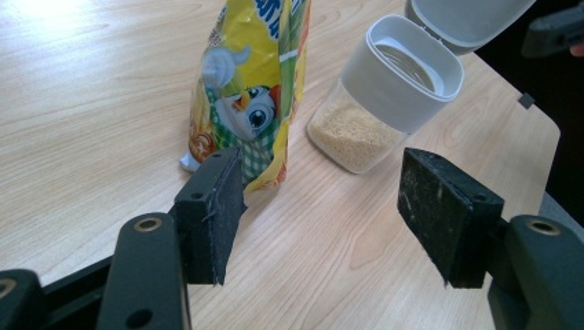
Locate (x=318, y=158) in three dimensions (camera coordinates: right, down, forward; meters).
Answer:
(0.023, -0.006, 0.263)

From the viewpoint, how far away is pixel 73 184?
0.593ft

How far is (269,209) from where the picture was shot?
220 millimetres

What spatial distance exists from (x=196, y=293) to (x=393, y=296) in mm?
141

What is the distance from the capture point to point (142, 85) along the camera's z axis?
0.235 metres

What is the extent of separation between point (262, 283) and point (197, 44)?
8.72 inches

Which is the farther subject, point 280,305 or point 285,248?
point 285,248

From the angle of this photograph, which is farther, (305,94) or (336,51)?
(336,51)

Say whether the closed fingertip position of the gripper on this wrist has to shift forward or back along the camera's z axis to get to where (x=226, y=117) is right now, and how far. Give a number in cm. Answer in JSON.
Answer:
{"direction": "forward", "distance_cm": 5.7}

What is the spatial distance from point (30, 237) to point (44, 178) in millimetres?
36

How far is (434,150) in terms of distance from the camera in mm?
329

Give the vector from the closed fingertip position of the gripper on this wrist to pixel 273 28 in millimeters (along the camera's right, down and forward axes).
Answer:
(-19, -69, 34)

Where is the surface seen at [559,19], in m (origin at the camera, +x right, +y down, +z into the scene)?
(0.218, -0.118, 0.242)

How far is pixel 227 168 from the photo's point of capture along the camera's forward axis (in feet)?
0.301

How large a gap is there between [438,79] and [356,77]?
75 mm

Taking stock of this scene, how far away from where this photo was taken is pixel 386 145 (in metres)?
0.230

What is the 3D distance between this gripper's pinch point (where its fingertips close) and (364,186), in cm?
16.3

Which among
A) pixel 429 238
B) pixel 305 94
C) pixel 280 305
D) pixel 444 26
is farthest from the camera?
pixel 305 94

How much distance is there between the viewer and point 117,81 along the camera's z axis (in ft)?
0.752

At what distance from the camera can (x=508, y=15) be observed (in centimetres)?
20.8

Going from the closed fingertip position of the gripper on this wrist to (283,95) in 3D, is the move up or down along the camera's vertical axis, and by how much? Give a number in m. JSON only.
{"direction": "up", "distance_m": 0.034}

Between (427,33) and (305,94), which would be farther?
(305,94)

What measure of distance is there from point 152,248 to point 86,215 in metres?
0.146

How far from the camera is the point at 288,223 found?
220 mm

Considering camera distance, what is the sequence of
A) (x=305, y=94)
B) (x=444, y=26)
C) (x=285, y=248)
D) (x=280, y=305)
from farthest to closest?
(x=305, y=94) → (x=444, y=26) → (x=285, y=248) → (x=280, y=305)

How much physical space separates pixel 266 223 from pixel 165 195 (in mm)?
71

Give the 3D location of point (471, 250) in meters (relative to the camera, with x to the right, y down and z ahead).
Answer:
(0.045, 0.021, 0.074)
